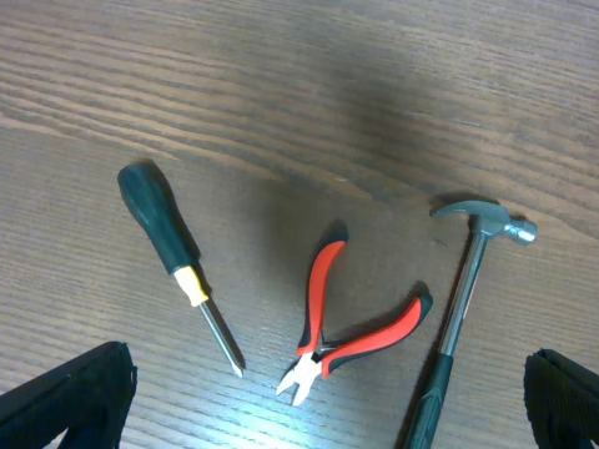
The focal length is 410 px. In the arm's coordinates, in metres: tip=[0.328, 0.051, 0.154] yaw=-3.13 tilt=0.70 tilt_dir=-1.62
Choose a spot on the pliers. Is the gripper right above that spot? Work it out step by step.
Pliers: at (320, 362)
Where the gripper would land: (316, 341)
Error right in the picture ≈ 0.003 m
Error up in the picture ≈ -0.012 m
Picture right, in the arm's axes = (cos(yaw), sin(yaw)) = (cos(-3.13), sin(-3.13)) = (-1.000, -0.012)
Picture up, in the arm's axes = (-sin(yaw), cos(yaw)) = (0.012, -1.000)
Move = error right · picture right + error up · picture up = 0.003 · (-1.000, -0.012) + (-0.012) · (0.012, -1.000) = (-0.003, 0.012) m
New position = tip + move = (0.328, 0.051) + (-0.003, 0.012) = (0.325, 0.063) m
Distance to move = √((-0.003)² + 0.012²) = 0.012 m
Lined up (within 0.02 m)? 0.012 < 0.02, so yes
